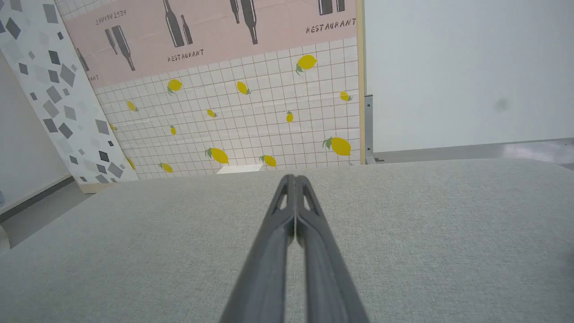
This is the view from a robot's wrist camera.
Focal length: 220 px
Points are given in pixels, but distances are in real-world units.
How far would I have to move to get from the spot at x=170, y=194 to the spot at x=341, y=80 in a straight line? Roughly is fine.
Around 69 cm.
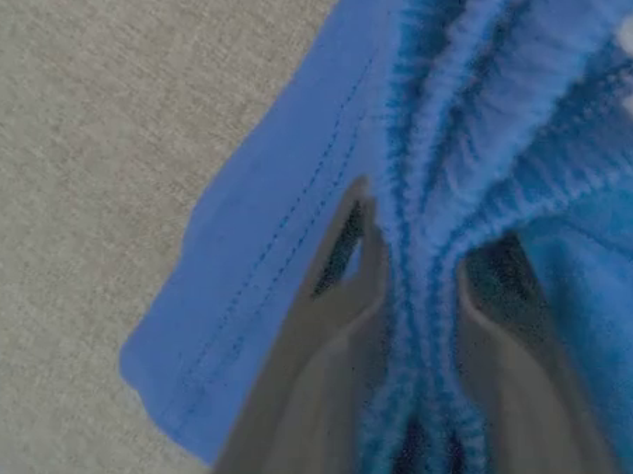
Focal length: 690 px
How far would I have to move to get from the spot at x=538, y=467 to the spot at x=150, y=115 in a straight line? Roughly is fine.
Around 13 cm.
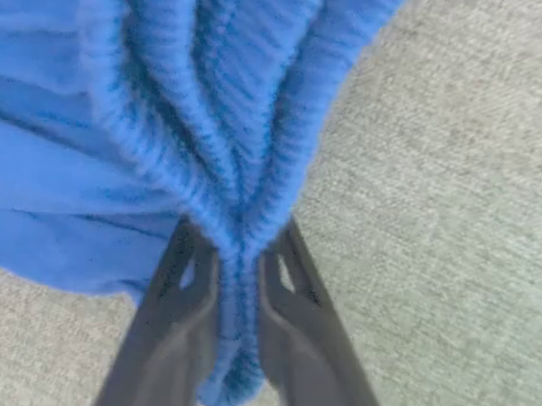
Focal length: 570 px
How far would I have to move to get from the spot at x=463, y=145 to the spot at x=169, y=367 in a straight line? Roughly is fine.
Around 8 cm.
